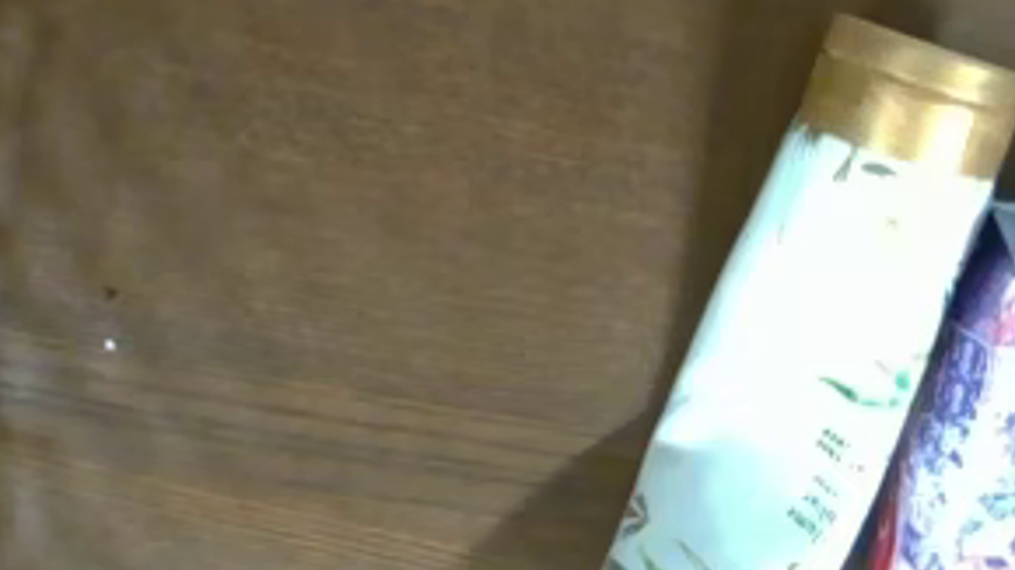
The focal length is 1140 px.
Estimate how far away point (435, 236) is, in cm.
31.7
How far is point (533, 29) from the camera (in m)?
0.308
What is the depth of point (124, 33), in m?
0.321
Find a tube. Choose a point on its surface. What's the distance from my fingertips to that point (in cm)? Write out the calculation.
Where the fingertips would meet: at (460, 522), depth ≈ 9.5 cm
Tube: at (806, 358), depth ≈ 26.9 cm
Forward = object depth − fingertip depth = 26.9 − 9.5 = 17.4 cm
Right of the fingertips ≈ 8.0 cm
Down from the fingertips ≈ 2.3 cm
Distance = √(forward² + right² + down²) = √(17.4² + 8.0² + 2.3²) = 19.3 cm
